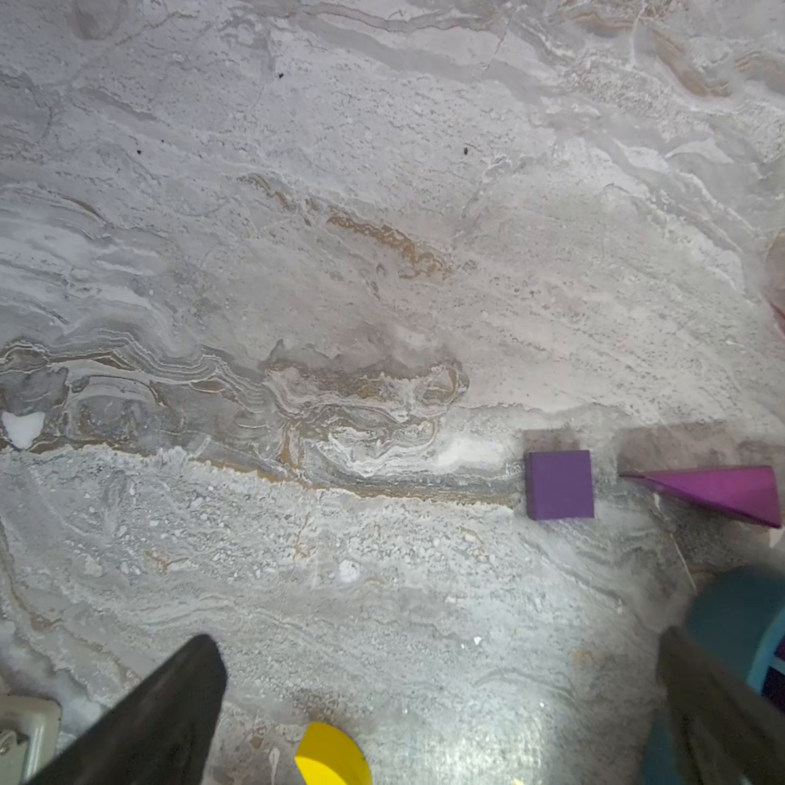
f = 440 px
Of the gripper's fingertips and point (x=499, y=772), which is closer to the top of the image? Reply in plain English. The gripper's fingertips are closer to the top edge than point (x=499, y=772).
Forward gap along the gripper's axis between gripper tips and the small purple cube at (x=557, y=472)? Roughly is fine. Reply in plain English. The small purple cube at (x=557, y=472) lies ahead of the gripper tips, along the gripper axis, by 0.11 metres.
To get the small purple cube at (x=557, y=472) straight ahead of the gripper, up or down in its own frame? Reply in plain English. For pointing at the small purple cube at (x=557, y=472), the required vertical shift in gripper coordinates is down.
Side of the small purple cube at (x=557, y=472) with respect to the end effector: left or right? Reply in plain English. To bring the tool in line with the small purple cube at (x=557, y=472), nudge it right.
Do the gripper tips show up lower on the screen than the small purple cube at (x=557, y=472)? Yes.
